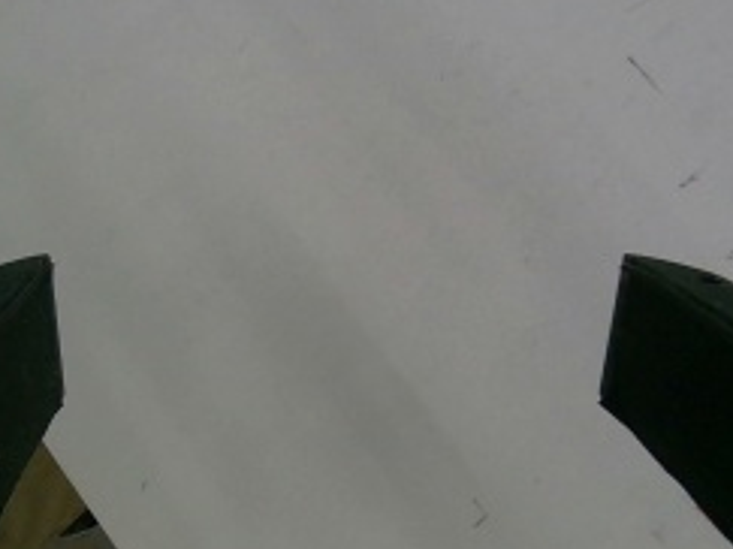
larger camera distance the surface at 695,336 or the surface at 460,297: surface at 460,297
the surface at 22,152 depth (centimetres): 22.1
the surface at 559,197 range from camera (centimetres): 22.9
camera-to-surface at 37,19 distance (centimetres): 22.6
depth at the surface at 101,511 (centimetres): 21.1
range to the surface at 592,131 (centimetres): 23.2
